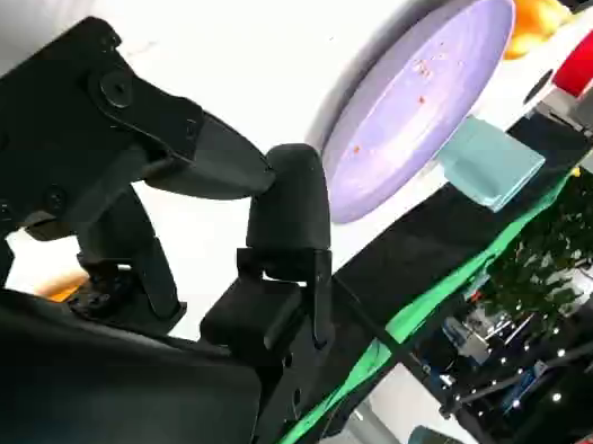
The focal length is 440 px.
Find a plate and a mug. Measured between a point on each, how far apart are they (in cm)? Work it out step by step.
Plate: pixel (415, 100), depth ~ 35.5 cm
Mug: pixel (489, 160), depth ~ 47.9 cm
Difference in the image plane ~ 12.4 cm
Depth difference = 47.9 - 35.5 = 12.4 cm
Straight-line distance = sqrt(difference in the image plane**2 + depth difference**2) = sqrt(12.4**2 + 12.4**2) = 17.5 cm
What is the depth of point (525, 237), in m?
3.952
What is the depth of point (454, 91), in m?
0.379
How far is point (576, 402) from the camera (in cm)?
478.4
